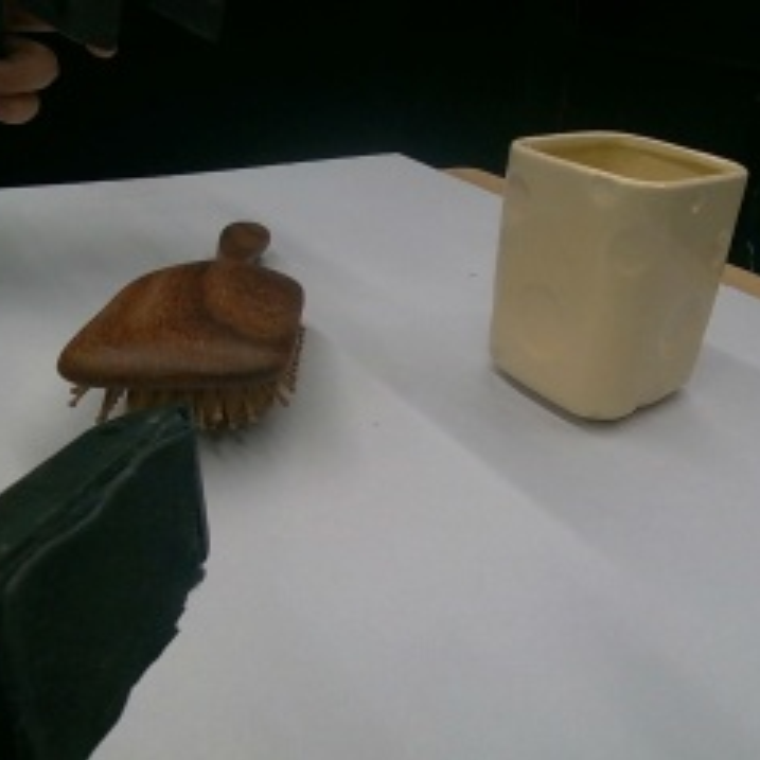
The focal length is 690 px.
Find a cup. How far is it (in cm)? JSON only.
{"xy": [621, 201], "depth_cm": 25.4}
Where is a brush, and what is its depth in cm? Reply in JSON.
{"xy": [189, 341], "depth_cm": 24.0}
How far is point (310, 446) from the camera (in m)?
0.279
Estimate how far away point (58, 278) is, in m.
0.393
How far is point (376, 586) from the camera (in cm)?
21.9
